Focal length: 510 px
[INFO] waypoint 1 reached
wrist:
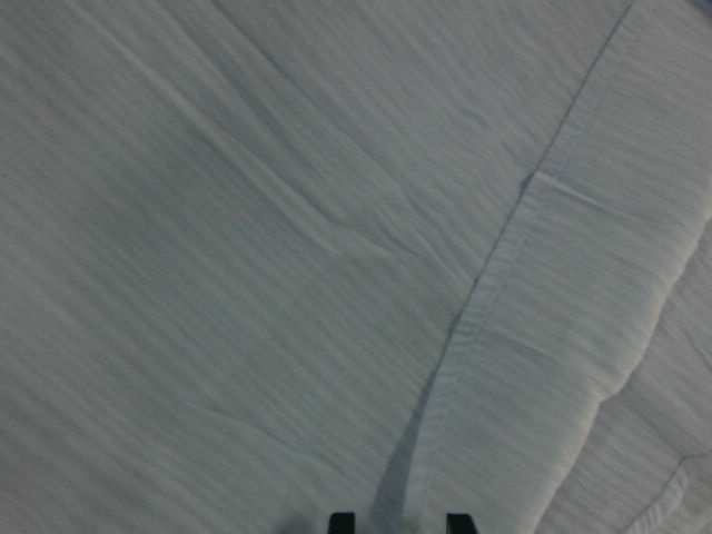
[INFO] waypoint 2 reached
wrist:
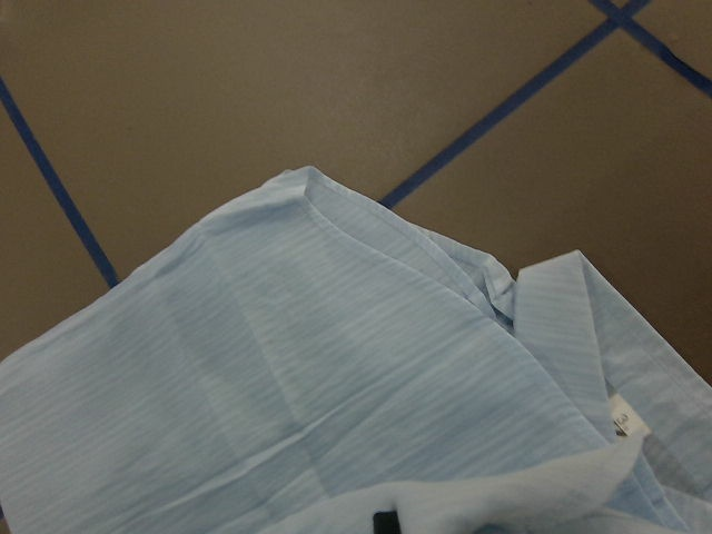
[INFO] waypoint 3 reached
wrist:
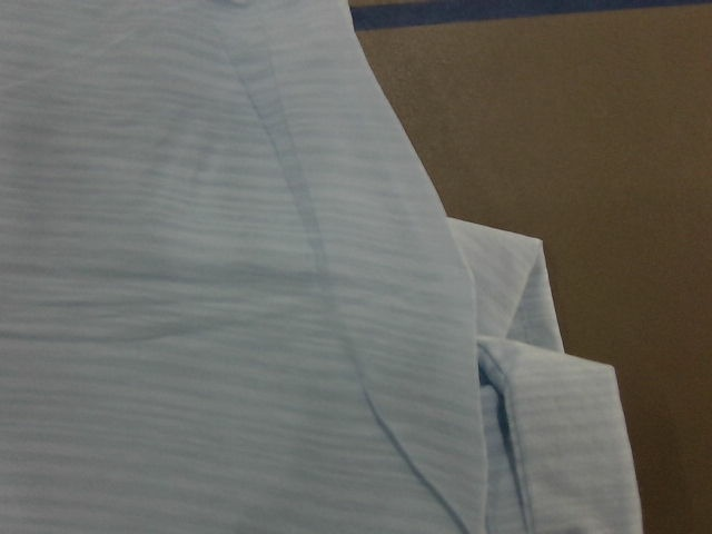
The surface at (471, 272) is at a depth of 168 mm.
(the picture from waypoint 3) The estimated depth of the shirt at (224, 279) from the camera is 166 mm.
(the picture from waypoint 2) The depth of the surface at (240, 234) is 358 mm.
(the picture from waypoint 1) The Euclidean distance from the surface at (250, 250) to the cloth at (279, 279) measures 13 mm.
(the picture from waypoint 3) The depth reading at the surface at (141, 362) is 161 mm.
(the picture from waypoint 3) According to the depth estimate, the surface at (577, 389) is 159 mm from the camera.
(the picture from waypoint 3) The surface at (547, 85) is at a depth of 190 mm.
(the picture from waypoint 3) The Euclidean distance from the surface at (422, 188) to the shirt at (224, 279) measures 72 mm.
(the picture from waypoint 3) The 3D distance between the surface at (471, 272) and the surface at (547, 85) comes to 79 mm.
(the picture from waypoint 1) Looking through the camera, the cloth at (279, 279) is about 163 mm away.
